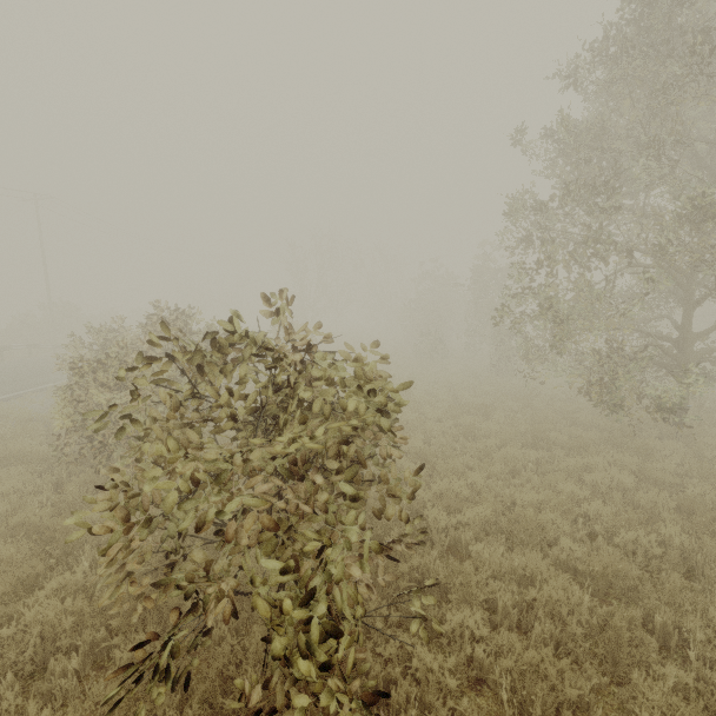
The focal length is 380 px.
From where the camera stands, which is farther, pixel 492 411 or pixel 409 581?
pixel 492 411

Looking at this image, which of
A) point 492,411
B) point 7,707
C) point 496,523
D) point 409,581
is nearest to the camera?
point 7,707

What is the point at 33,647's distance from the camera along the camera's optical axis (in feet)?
12.8

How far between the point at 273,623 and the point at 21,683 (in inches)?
145

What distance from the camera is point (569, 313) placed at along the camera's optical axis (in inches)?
386

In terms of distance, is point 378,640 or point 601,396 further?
point 601,396

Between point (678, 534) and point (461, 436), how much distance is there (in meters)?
5.20

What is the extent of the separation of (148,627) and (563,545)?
554cm

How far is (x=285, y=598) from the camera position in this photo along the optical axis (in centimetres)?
238

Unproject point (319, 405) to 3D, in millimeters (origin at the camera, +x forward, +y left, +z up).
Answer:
(3548, 357, -450)

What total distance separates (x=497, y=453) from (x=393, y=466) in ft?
18.1

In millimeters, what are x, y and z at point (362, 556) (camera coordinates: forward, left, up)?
(4099, -48, -2158)

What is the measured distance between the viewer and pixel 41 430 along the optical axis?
10541 millimetres

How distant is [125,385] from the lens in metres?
8.30

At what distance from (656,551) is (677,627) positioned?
121cm

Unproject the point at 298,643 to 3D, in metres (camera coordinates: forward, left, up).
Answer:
(2.42, 0.38, -1.83)

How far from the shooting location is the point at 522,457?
8.74 meters

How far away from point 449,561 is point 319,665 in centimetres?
360

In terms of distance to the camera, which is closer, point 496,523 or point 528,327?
point 496,523

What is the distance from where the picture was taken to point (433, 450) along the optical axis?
30.1 ft

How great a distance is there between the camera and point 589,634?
4.45 meters

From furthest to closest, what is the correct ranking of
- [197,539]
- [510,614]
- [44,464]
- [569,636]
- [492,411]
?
1. [492,411]
2. [44,464]
3. [197,539]
4. [510,614]
5. [569,636]

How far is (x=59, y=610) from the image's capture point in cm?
416
